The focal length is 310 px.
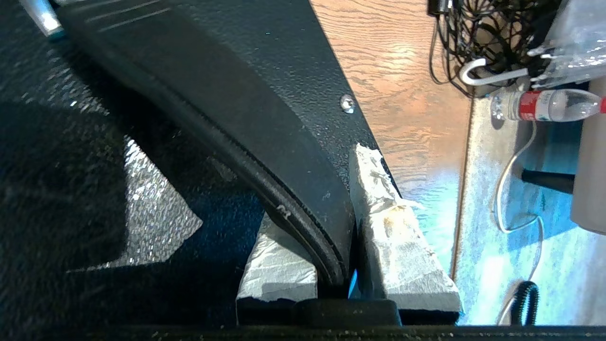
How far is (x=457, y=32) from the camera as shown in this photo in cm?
66.3

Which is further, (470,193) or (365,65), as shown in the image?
(470,193)

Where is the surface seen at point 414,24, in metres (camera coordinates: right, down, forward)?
(0.215, -0.293, 0.600)

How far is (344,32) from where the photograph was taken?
0.521 metres

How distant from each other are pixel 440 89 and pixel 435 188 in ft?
0.703

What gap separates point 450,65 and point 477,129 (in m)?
0.177

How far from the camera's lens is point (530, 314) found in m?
1.066

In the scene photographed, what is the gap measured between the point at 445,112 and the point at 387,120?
17.8cm

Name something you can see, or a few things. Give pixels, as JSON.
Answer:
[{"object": "handle", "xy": [265, 161]}]

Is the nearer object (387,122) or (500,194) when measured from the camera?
(387,122)

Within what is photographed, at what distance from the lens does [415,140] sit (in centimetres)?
62.9

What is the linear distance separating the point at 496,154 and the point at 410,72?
0.369 metres

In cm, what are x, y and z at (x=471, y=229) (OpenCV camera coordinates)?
(41.4, 14.1, 75.9)

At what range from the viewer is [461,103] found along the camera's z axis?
698 mm

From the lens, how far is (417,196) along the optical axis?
2.117ft

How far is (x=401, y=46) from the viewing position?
1.941 ft

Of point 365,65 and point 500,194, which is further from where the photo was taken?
point 500,194

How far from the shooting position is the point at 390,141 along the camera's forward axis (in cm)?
59.2
